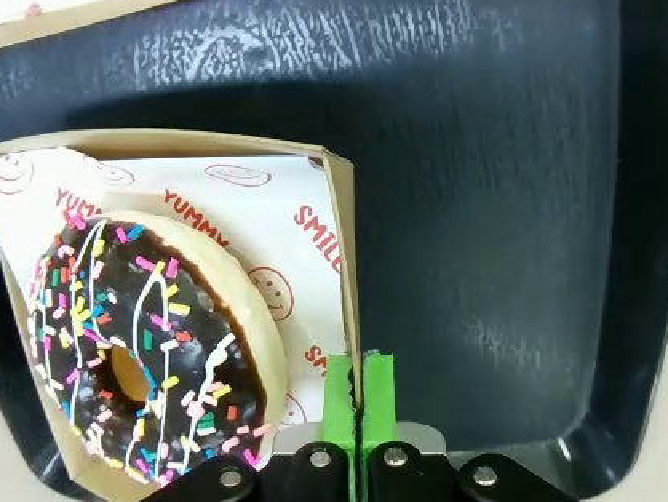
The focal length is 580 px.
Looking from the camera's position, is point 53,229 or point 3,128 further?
point 3,128

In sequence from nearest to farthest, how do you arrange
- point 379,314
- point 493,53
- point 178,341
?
point 178,341
point 493,53
point 379,314

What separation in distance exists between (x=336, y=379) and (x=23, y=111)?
0.534 feet

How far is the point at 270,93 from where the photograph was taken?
191 millimetres

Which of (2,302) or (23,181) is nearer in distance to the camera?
(23,181)

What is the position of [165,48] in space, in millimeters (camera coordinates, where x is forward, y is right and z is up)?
(187, -59, 70)

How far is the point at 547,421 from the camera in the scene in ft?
0.789

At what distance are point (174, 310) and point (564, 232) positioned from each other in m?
0.141

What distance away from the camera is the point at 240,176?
0.145 metres

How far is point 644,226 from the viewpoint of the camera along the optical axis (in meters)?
0.189

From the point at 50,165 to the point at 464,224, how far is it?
14.1 cm

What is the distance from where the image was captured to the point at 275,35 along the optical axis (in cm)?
18.4

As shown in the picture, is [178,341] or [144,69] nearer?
[178,341]

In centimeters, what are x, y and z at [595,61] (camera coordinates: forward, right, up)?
(17.8, 9.0, 6.5)

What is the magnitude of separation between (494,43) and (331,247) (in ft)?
0.299

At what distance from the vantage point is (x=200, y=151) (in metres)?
0.150

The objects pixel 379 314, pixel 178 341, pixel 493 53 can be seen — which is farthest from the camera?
pixel 379 314

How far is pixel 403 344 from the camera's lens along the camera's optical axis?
22.8 cm

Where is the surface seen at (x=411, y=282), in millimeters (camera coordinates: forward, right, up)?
(216, 29, -12)

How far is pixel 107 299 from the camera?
151 mm

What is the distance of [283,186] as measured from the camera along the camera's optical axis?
0.144 metres

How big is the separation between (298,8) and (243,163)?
69 millimetres
